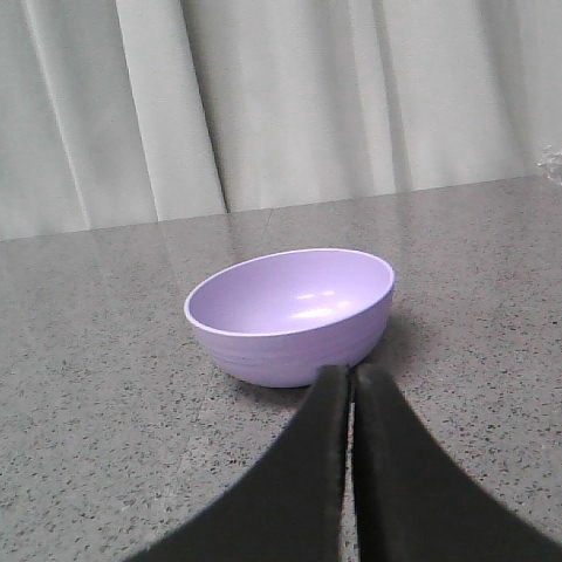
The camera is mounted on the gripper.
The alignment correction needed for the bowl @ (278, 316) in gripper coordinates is 5.3 cm left and 11.6 cm down.
